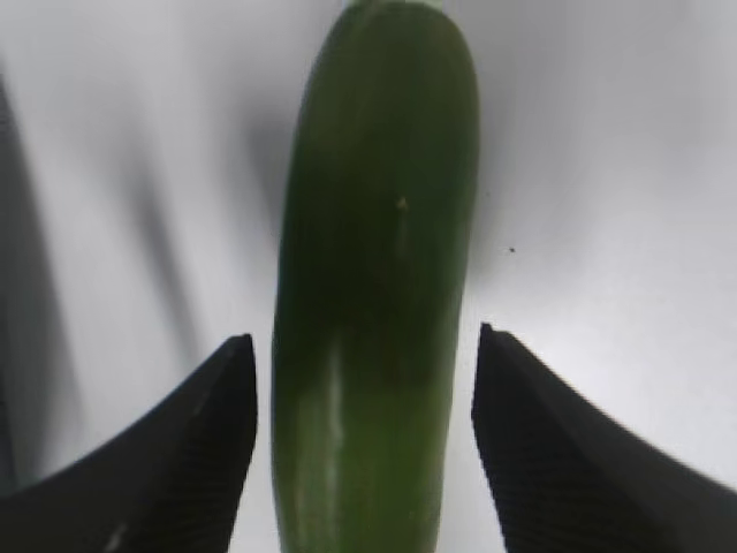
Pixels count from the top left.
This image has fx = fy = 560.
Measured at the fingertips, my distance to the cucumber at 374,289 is 2.0 centimetres.
